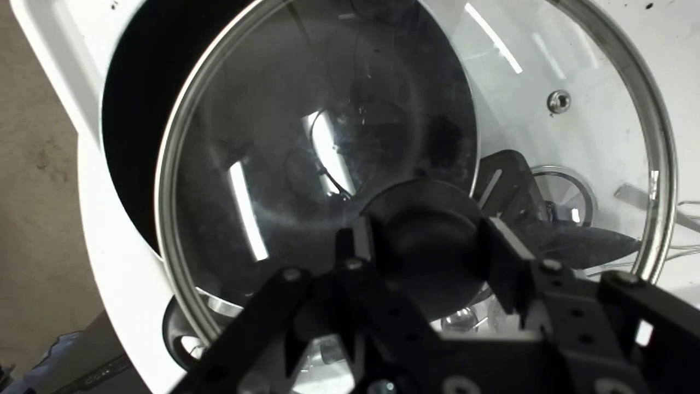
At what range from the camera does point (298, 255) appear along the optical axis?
21.6 cm

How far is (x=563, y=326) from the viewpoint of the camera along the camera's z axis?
0.092 meters

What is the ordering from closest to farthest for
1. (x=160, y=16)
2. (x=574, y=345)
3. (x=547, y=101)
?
1. (x=574, y=345)
2. (x=160, y=16)
3. (x=547, y=101)

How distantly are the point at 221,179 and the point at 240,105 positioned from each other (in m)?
0.040

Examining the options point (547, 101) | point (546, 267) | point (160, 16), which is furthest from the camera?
point (547, 101)

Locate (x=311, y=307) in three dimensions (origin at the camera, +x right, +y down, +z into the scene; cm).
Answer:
(-1.1, 3.1, 11.5)

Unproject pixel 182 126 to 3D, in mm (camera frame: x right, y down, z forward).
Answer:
(-84, -36, 199)

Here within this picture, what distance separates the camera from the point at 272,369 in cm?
9.5

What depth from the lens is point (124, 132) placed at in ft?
1.000

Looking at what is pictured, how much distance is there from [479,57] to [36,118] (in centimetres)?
130.7

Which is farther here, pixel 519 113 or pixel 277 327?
pixel 519 113

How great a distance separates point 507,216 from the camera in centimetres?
33.8

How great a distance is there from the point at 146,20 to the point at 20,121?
1218mm

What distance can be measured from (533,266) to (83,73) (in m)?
0.393

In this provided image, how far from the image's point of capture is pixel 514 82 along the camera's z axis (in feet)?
1.109

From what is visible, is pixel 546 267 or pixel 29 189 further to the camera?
pixel 29 189

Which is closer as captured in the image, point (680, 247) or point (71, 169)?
point (680, 247)

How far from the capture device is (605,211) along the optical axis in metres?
0.367

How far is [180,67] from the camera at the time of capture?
312 millimetres

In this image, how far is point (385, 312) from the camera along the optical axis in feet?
0.319

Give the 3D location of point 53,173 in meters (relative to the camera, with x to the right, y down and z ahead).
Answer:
(-0.903, -0.074, 1.219)

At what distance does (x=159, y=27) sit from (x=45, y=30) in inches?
5.33

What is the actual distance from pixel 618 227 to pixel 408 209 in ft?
1.026
